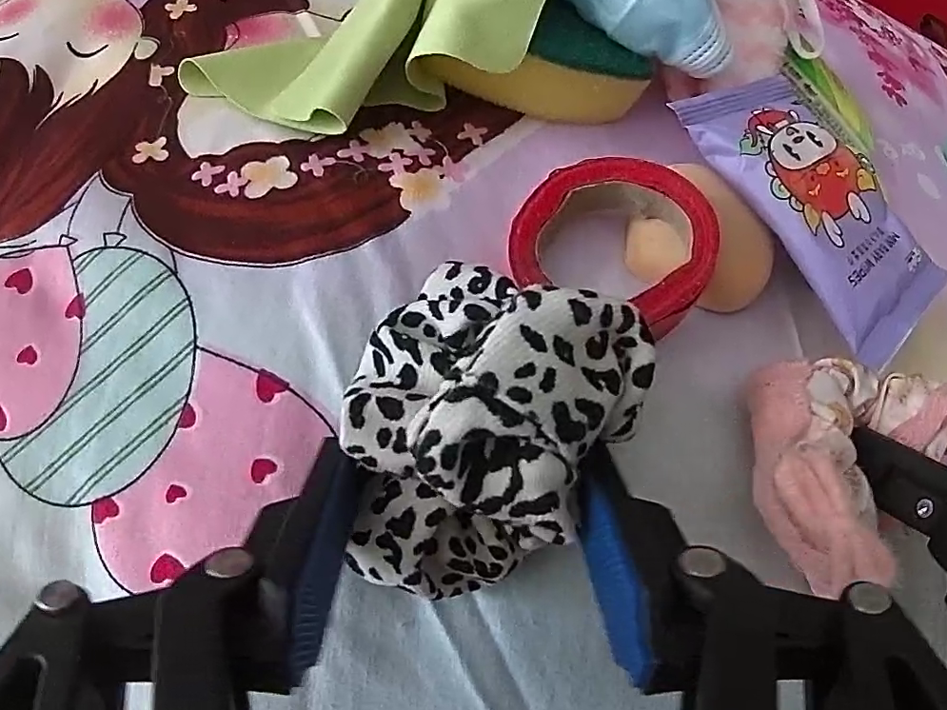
Scanning the photo from top to bottom, do you reach the yellow-green sponge before the beige puff? Yes
Would pushing the beige puff to the right, as seen from the camera, move it toward the yellow-green sponge? No
If this photo were flipped top-to-bottom, which side of the beige puff would the yellow-green sponge be on: left or right? Left
If you ran a tape measure from the lens to each object, which of the black-and-white leopard scrunchie or the yellow-green sponge would give the smaller reading? The black-and-white leopard scrunchie
